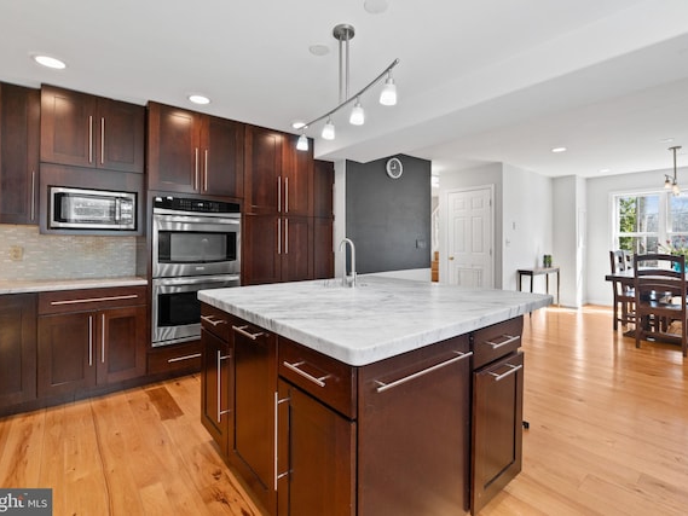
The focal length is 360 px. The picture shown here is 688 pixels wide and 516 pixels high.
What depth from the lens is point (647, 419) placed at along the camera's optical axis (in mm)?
2395

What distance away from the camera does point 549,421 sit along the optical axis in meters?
2.42

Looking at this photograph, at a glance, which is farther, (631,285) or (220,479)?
(631,285)

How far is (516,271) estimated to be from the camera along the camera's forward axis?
5715 mm

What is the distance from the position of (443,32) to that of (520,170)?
4.45 metres

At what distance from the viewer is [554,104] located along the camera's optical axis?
7.99 feet

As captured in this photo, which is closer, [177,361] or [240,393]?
[240,393]

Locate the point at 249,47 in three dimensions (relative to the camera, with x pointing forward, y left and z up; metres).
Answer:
(2.27, 0.58, 1.31)

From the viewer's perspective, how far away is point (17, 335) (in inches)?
103

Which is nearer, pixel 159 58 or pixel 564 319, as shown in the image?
pixel 159 58

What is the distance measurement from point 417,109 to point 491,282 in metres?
3.61

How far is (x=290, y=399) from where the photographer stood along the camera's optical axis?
4.36 ft

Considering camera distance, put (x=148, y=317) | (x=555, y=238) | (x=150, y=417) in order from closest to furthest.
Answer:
(x=150, y=417) < (x=148, y=317) < (x=555, y=238)

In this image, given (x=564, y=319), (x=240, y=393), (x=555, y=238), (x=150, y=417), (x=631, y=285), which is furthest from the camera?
(x=555, y=238)

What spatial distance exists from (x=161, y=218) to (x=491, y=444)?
293 centimetres

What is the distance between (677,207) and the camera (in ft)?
19.4

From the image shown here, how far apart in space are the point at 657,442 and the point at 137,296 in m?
3.81

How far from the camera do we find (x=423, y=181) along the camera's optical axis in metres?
5.23

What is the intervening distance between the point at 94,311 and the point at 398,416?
2707mm

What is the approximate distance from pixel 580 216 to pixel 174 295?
22.6ft

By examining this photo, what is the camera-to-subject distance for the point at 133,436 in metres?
2.32

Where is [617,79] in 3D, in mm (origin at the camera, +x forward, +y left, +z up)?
(2053, -1595, 1043)

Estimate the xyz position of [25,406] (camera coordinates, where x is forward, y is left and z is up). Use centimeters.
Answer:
(269, 229, -107)
